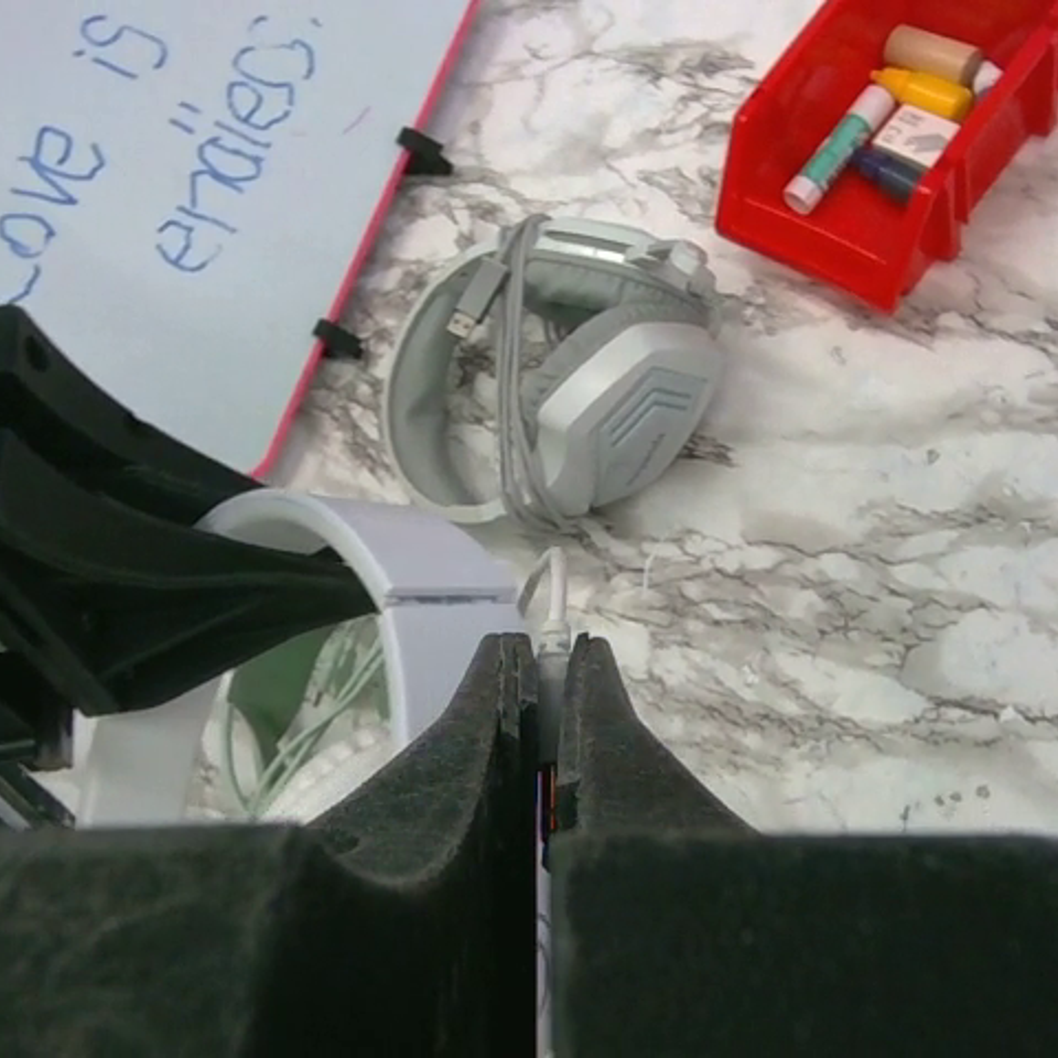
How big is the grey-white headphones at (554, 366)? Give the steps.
Actual size ≈ 16.3 cm
Opposite edges: (550, 525), (558, 221)
Size in the image = √((558 - 550)² + (525 - 221)²) = 304 px
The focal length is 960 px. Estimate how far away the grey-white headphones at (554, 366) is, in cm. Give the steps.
Depth = focal length × actual size / size in the image = 960 × 16.3 / 304 = 51.5 cm
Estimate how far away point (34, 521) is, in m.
0.189
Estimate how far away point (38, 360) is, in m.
0.209
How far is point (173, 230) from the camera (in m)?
0.610
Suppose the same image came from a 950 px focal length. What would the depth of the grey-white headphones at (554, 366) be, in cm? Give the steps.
Depth = focal length × actual size / size in the image = 950 × 16.3 / 304 = 50.9 cm
